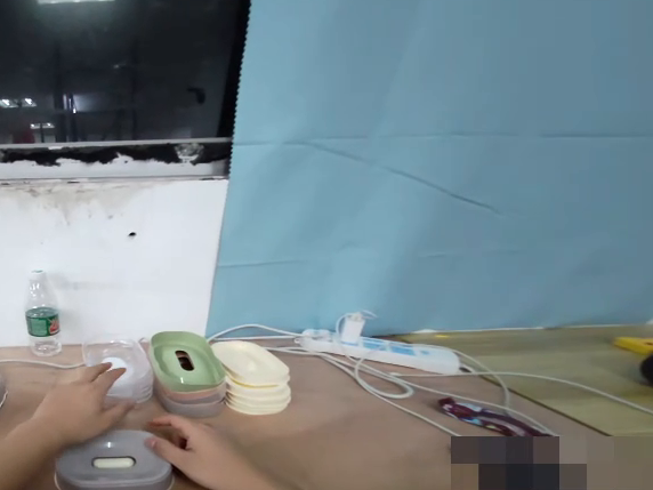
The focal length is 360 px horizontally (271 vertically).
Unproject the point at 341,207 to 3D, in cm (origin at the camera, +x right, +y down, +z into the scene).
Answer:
(2.3, -8.8, 80.9)

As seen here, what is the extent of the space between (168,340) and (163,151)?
0.422m

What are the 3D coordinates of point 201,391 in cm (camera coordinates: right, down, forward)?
(-12.9, 25.3, 47.1)

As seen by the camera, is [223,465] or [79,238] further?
[79,238]

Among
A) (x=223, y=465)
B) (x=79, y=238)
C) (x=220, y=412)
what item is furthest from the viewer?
(x=79, y=238)

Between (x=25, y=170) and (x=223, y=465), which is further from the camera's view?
(x=25, y=170)

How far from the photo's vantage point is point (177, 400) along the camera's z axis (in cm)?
45.5

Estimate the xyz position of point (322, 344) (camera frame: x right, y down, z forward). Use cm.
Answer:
(1.2, 25.2, 81.8)

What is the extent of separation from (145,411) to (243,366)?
0.177 m

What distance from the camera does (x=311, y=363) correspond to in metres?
0.747

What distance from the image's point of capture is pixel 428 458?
1.791 ft

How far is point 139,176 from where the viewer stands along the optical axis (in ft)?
2.037

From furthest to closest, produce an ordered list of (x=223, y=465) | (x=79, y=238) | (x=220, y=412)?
(x=79, y=238) → (x=220, y=412) → (x=223, y=465)

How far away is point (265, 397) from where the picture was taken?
0.531 metres

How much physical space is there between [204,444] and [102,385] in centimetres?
14.0

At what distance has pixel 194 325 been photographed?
0.731 metres

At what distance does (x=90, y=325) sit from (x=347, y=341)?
496 millimetres

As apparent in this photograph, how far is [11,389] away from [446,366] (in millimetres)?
752

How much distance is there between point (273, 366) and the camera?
0.587 m

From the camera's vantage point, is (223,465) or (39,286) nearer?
(223,465)

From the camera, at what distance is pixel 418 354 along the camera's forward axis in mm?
839

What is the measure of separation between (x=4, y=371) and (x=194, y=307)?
41.3 centimetres

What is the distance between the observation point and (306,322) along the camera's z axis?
886 mm
